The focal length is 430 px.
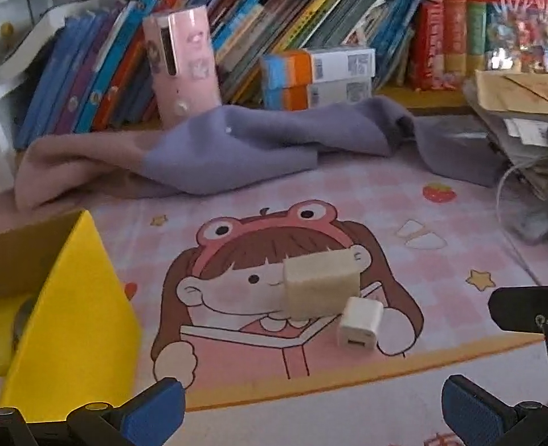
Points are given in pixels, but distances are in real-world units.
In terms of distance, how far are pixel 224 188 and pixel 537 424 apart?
0.421 metres

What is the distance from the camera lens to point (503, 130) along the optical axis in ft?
1.330

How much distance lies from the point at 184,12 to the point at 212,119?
5.52 inches

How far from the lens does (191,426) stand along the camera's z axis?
247mm

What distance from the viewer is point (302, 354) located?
0.937 feet

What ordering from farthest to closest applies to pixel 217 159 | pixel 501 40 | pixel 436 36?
pixel 436 36, pixel 501 40, pixel 217 159

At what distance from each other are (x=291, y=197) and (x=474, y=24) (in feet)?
1.462

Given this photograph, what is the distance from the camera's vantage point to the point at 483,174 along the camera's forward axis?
448 mm

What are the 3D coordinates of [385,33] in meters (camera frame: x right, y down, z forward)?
(0.153, -0.279, 0.561)

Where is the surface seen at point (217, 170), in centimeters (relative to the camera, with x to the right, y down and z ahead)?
(-6.1, -5.7, 45.9)

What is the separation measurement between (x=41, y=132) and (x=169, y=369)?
0.496 metres

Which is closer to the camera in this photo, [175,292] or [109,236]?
[175,292]

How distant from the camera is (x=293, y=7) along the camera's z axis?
535 millimetres

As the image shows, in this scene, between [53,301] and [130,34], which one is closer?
[53,301]

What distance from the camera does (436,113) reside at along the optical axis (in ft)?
1.806

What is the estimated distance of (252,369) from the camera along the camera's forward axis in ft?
0.915

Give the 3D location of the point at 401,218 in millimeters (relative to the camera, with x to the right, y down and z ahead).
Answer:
(123, -6, 401)

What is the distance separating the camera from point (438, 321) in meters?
0.292

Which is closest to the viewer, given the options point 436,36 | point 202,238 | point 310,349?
point 310,349

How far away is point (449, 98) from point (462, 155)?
0.149 metres

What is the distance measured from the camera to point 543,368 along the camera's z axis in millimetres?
242

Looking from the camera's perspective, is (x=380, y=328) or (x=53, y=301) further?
(x=380, y=328)

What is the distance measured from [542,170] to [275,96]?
0.334m
